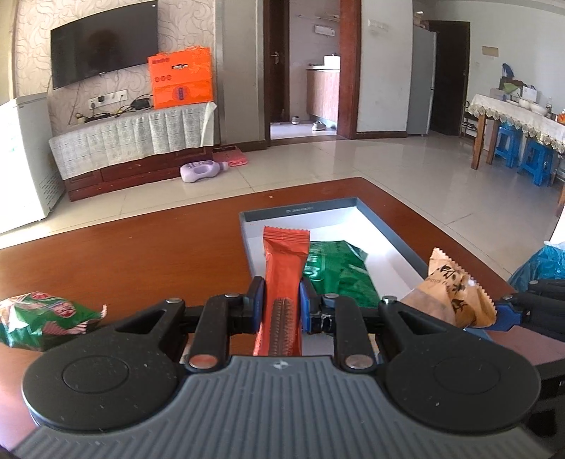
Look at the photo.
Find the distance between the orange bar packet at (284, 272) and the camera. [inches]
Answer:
Somewhere near 5.4 inches.
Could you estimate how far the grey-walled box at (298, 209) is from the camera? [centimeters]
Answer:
That's 35.5 centimeters.
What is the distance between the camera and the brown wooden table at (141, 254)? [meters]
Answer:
Roughly 0.324 meters.
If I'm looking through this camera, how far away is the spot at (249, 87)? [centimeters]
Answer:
Close to 197.9 centimeters.
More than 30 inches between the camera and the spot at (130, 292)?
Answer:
no
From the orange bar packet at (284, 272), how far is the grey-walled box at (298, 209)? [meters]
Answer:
Around 0.224 meters.
